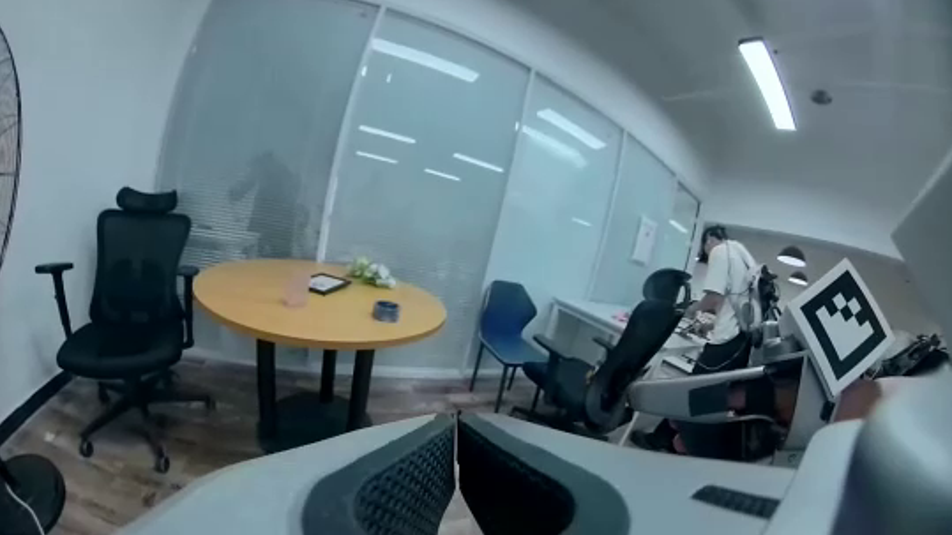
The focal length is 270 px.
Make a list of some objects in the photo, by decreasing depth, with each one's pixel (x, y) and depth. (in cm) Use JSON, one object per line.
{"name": "blue chair", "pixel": [507, 308], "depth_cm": 186.8}
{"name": "white flower bouquet", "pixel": [361, 269], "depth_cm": 130.8}
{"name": "black office chair", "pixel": [589, 399], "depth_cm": 106.8}
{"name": "black office chair", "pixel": [670, 285], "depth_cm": 93.7}
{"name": "dark blue tape roll", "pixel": [387, 311], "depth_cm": 81.8}
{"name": "pink cup", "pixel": [297, 286], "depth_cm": 74.2}

